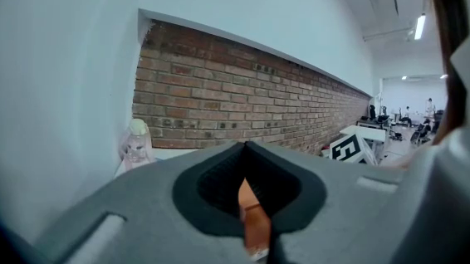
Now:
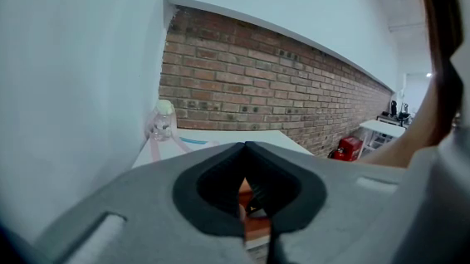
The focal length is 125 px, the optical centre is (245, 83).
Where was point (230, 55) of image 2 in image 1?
[206, 70]
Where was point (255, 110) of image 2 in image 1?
[233, 125]
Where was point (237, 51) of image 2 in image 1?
[214, 66]
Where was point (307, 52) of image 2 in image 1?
[284, 66]
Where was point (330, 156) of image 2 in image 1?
hidden
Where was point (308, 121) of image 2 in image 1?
[288, 133]
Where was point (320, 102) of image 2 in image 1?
[299, 113]
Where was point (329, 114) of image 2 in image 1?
[308, 125]
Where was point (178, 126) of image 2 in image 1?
[154, 146]
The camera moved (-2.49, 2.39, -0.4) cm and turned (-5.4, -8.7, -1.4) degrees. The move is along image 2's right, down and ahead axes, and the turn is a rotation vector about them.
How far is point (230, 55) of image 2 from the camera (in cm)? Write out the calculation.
Same point in image 1: (206, 70)
Lens distortion: small
With the camera's turn undone = (206, 70) rotated by (5.4, 8.7, 1.4) degrees = (226, 58)
Shift in x = 226 - 230 = -4 px, too small to triangulate
Depth by eye ≈ 73.5 cm
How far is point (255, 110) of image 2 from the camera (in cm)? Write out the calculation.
Same point in image 1: (233, 125)
Lens distortion: small
With the camera's turn undone = (233, 125) rotated by (5.4, 8.7, 1.4) degrees = (251, 112)
Shift in x = 251 - 255 = -4 px, too small to triangulate
Depth by eye ≈ 82.8 cm
